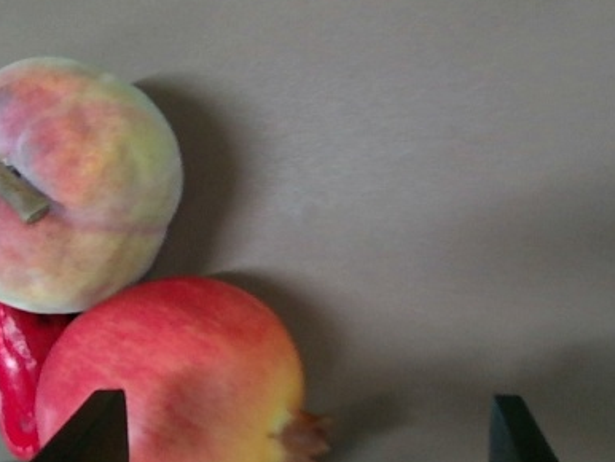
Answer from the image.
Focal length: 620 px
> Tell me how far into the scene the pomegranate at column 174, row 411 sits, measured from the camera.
17.1 centimetres
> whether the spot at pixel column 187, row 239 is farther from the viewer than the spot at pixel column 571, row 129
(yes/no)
yes
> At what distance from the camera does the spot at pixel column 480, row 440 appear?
21.3 centimetres
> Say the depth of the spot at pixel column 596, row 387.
19.9 centimetres
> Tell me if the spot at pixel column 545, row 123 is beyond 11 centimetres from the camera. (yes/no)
yes
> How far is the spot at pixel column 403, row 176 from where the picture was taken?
21.3 centimetres
